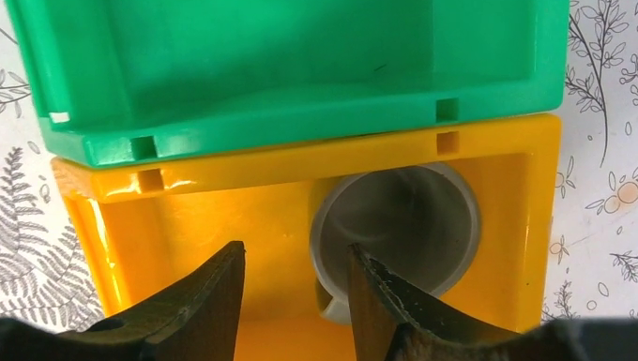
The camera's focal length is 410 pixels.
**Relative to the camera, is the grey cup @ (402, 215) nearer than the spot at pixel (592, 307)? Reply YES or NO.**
YES

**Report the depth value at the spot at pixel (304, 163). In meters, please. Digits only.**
0.120

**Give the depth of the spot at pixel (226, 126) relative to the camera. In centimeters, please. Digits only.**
11.6

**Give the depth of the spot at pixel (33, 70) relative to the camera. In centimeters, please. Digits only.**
14.7

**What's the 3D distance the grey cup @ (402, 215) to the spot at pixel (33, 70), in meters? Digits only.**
0.169

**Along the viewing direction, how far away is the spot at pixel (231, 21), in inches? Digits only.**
7.0

